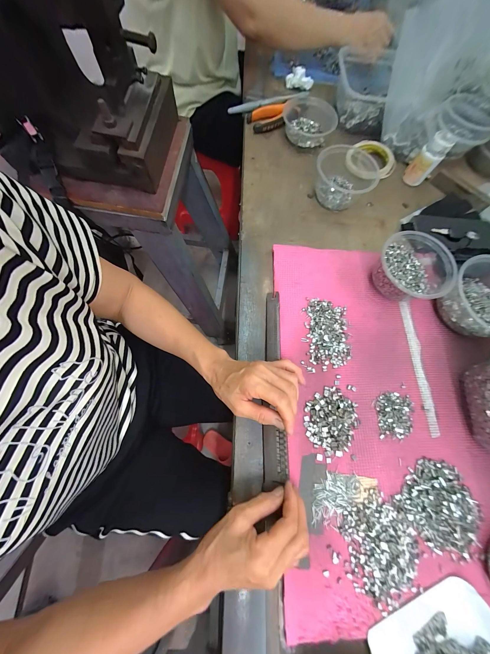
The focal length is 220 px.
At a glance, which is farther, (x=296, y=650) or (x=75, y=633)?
(x=296, y=650)

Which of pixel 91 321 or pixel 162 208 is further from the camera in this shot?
pixel 162 208

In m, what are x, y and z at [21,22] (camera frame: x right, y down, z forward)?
(-0.297, -0.404, 0.295)

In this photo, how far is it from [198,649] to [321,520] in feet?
2.672

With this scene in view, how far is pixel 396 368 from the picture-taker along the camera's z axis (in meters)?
0.354

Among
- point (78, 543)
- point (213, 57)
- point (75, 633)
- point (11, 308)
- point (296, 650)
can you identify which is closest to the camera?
point (11, 308)

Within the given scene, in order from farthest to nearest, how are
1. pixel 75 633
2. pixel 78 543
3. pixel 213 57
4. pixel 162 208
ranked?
1. pixel 78 543
2. pixel 213 57
3. pixel 162 208
4. pixel 75 633

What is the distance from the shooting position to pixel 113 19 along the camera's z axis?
321 millimetres

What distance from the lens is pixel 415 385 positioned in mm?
346

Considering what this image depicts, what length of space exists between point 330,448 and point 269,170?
0.526 meters

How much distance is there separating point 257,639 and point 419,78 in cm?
91.8

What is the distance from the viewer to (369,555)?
10.83 inches

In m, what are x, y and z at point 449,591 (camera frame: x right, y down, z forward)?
(0.249, 0.323, 0.271)

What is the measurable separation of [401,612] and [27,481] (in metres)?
0.438

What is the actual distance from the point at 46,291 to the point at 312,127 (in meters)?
0.589

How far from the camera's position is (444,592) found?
271 millimetres

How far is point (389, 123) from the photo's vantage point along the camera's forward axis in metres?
0.464

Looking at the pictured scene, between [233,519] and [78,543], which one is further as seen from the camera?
[78,543]

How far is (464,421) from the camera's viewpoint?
13.20 inches

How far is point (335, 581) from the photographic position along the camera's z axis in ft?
0.877

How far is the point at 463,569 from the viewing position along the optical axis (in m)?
0.281

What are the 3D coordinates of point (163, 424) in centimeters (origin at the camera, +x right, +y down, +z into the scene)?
(-18.5, 22.2, 50.9)

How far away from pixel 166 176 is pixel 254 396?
1.695ft
